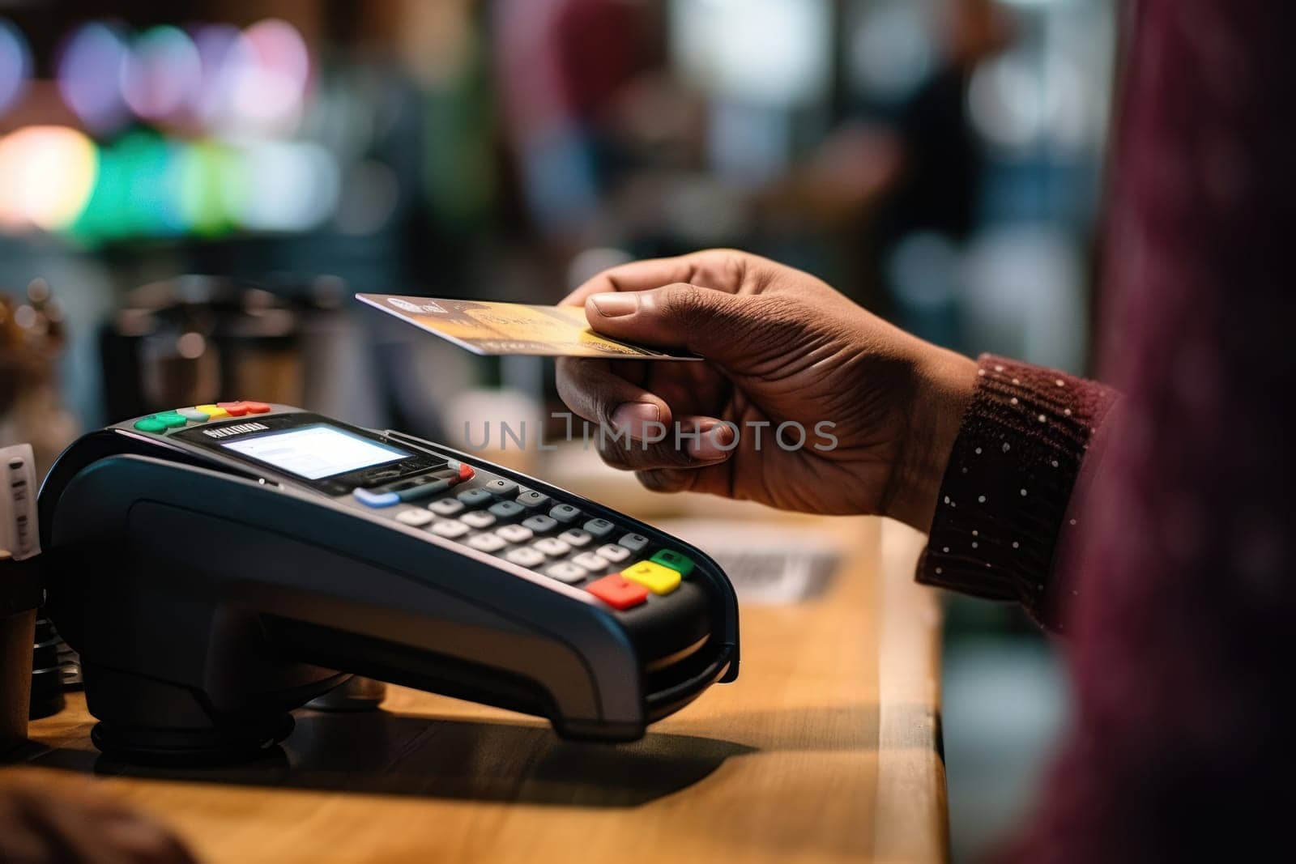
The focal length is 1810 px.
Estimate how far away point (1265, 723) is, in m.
0.287
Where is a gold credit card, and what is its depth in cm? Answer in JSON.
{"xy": [513, 328], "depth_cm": 45.2}
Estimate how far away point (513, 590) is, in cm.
39.5
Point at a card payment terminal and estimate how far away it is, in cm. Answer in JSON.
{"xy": [355, 583], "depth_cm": 40.1}
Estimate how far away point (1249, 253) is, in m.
0.292
